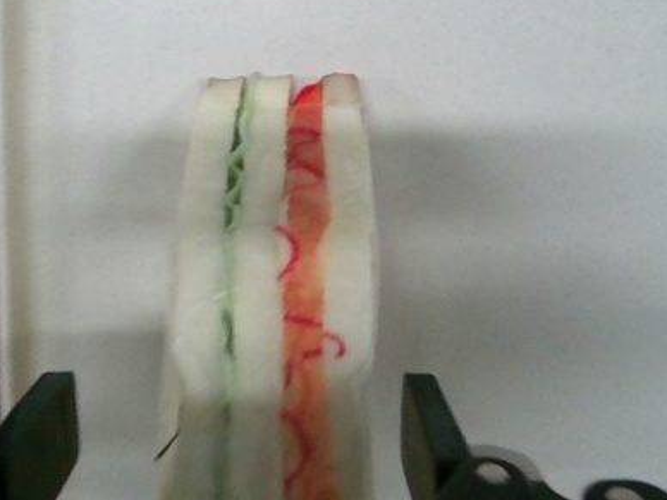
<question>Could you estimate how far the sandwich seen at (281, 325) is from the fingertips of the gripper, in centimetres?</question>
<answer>2.3 cm</answer>
